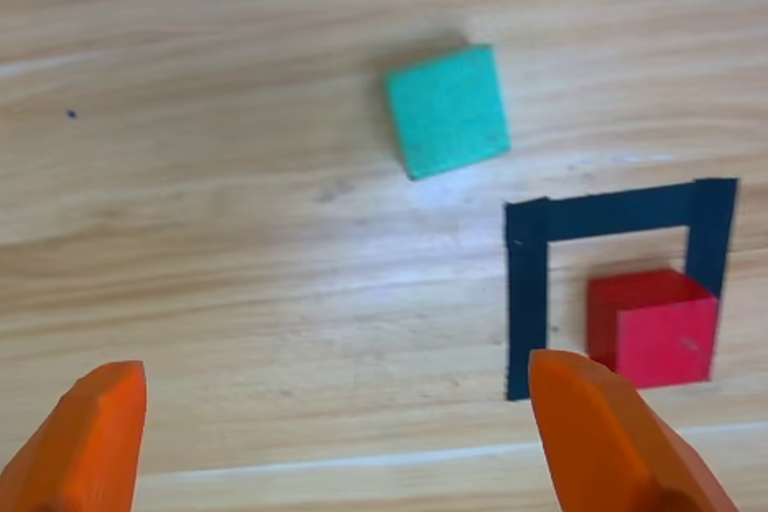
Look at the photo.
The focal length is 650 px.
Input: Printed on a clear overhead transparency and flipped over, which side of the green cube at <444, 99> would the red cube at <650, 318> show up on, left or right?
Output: left
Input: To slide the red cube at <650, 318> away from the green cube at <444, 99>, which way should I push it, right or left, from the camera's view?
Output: right
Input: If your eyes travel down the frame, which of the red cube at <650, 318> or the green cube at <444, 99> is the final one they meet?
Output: the red cube
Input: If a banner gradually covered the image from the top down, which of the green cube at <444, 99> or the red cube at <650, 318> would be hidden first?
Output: the green cube
